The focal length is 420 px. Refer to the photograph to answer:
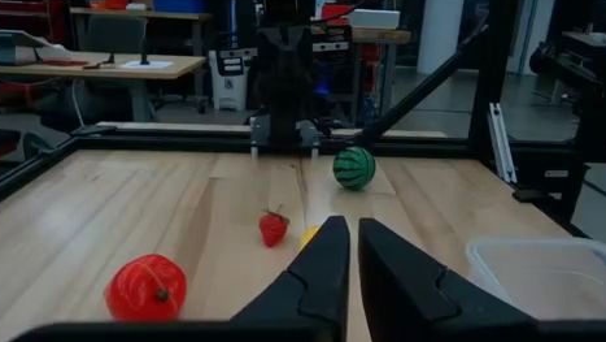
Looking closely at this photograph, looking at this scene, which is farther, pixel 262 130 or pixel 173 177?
pixel 262 130

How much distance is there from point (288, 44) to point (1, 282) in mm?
394

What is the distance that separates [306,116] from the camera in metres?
0.753

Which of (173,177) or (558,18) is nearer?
(173,177)

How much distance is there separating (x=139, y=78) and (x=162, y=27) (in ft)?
6.399

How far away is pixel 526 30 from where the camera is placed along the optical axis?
14.922ft

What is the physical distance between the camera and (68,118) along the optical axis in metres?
2.267

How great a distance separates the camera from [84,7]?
141.09 inches

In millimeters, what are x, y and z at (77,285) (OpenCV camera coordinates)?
(-207, 105, 391)

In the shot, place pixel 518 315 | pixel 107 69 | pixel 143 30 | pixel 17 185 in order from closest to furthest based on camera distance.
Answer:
pixel 518 315 → pixel 17 185 → pixel 107 69 → pixel 143 30

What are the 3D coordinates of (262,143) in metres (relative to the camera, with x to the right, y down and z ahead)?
(-0.070, -0.048, 0.743)

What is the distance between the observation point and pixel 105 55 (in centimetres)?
233.4

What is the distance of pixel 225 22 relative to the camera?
3.694 meters

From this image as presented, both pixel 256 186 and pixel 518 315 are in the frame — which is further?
pixel 256 186

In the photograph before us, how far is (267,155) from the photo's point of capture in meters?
0.753

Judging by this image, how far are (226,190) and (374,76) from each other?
10.152ft

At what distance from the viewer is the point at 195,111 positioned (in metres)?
3.422

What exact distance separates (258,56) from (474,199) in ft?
1.214

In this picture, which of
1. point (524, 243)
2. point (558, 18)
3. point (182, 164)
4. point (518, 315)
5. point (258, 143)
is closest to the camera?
point (518, 315)

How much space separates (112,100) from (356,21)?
55.38 inches

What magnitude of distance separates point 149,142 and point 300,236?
397 mm

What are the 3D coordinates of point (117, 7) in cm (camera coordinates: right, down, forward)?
(-154.8, -136.6, 353.5)

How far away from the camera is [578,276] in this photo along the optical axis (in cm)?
32.6
